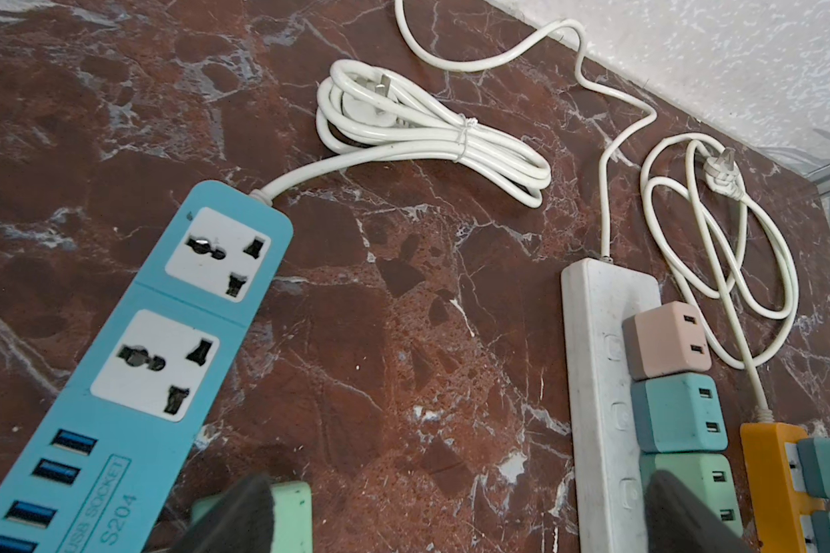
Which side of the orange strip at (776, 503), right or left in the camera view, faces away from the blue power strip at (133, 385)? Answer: right
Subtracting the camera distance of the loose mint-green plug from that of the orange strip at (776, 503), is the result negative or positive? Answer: positive
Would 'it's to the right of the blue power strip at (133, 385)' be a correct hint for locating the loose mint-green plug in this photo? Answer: yes
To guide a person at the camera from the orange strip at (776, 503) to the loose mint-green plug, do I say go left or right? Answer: left
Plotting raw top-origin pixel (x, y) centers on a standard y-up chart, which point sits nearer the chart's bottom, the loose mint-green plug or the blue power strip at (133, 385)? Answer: the blue power strip
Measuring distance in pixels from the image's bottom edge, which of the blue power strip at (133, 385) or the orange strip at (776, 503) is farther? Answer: the blue power strip
